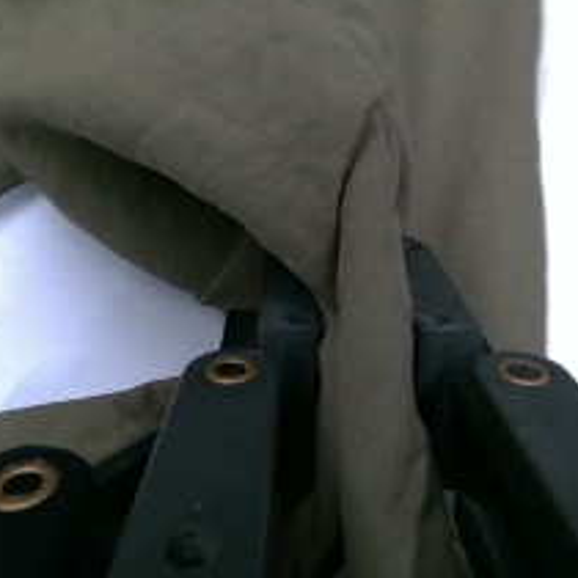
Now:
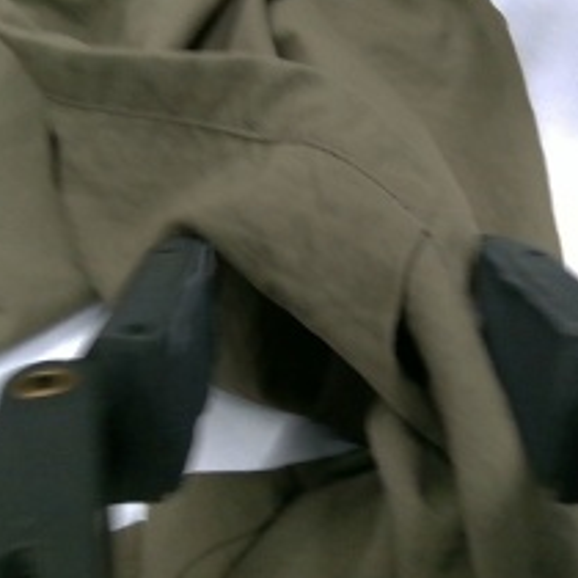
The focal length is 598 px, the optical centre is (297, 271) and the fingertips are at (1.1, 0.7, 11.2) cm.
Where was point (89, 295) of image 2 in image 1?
[7, 174]
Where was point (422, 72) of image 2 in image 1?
out of view
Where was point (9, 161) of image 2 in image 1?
out of view
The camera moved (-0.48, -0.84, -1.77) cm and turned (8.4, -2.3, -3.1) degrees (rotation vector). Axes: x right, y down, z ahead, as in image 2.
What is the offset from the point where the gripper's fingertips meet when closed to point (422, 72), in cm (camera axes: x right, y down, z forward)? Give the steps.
Match in image 1: out of view, so can't triangulate
Estimated depth ≈ 15.0 cm
Right of the camera = (x - centre x) · depth / focal length = (422 - 297) · 15.0 / 598 = 3.1 cm
Down from the camera = (y - centre y) · depth / focal length = (72 - 271) · 15.0 / 598 = -5.0 cm
From the fingertips = (right, down, depth) - fingertips = (3.1, -5.0, 15.0) - (1.1, 0.7, 11.2) = (2.0, -5.7, 3.8) cm
Would the fingertips close on that exact spot? no
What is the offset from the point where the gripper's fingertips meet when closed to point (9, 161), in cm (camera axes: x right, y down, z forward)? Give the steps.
Match in image 1: out of view, so can't triangulate
Estimated depth ≈ 15.1 cm
Right of the camera = (x - centre x) · depth / focal length = (9 - 297) · 15.1 / 598 = -7.3 cm
Down from the camera = (y - centre y) · depth / focal length = (161 - 271) · 15.1 / 598 = -2.8 cm
From the fingertips = (right, down, depth) - fingertips = (-7.3, -2.8, 15.1) - (1.1, 0.7, 11.2) = (-8.4, -3.5, 3.9) cm
Would the fingertips close on that exact spot? no
